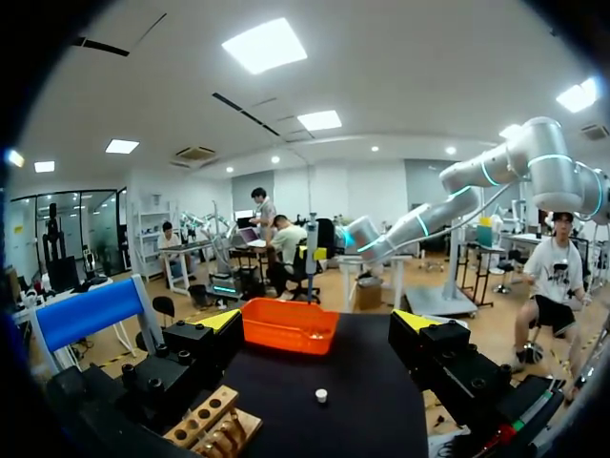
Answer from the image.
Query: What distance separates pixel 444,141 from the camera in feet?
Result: 10.2
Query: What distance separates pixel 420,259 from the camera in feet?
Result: 14.1
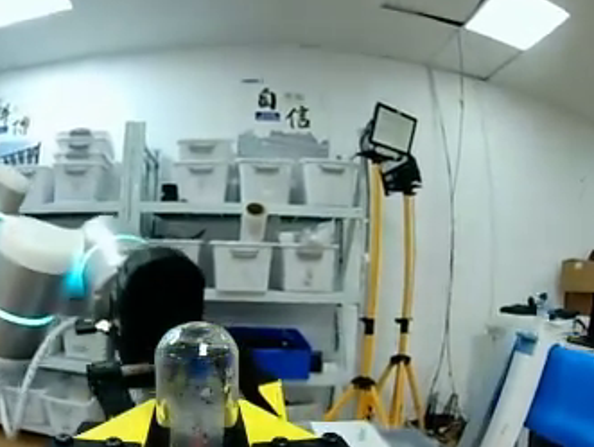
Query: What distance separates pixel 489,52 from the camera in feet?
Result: 7.8
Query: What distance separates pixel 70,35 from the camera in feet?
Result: 6.6
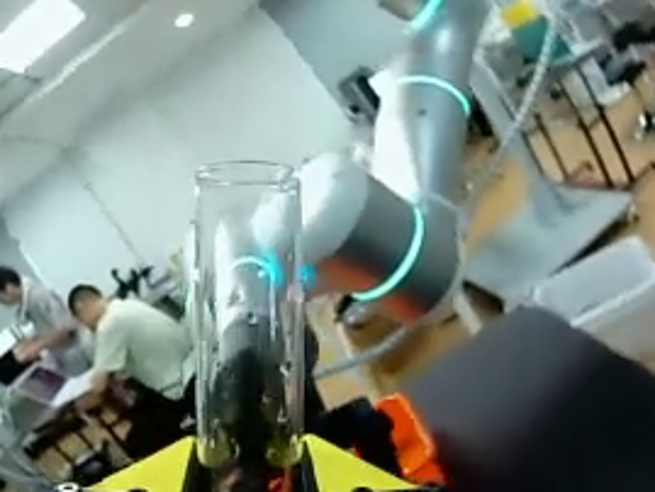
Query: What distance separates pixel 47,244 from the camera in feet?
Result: 16.5
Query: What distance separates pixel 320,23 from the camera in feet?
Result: 16.9
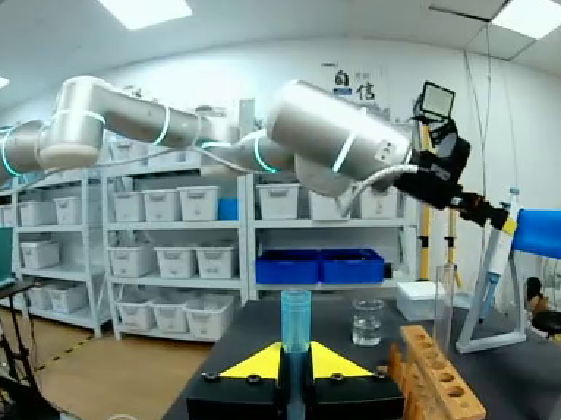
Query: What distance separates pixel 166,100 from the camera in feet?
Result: 8.8
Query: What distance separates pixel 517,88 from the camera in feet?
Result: 7.6
